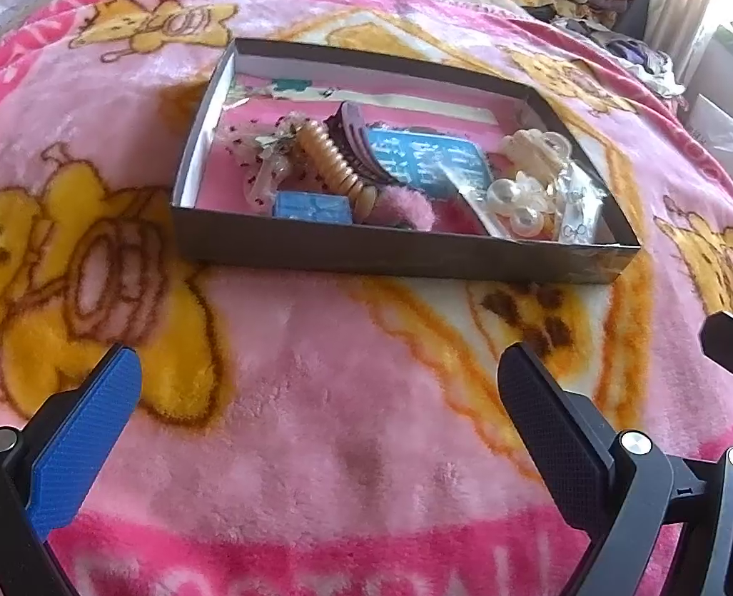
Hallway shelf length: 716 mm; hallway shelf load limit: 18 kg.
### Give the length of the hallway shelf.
The hallway shelf is 716 mm long.

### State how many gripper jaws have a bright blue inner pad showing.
One gripper jaw shows a bright blue pad.

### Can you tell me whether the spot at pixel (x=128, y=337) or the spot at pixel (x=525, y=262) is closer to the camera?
the spot at pixel (x=128, y=337)

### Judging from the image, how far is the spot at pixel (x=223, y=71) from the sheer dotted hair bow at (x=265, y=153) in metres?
~0.118 m

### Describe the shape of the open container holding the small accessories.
It is a shallow rectangle.

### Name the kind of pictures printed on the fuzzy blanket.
yellow cartoon animals

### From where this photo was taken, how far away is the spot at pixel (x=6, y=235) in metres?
~0.198 m

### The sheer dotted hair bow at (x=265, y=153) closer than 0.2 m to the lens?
no

